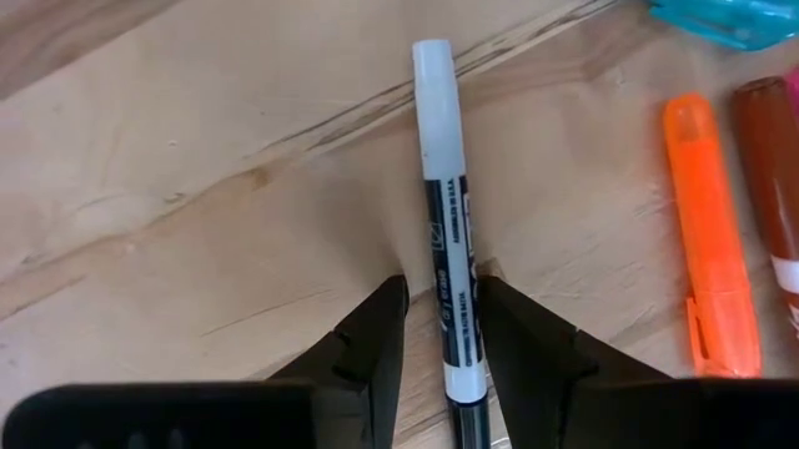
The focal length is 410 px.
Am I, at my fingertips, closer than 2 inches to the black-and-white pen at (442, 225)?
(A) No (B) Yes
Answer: B
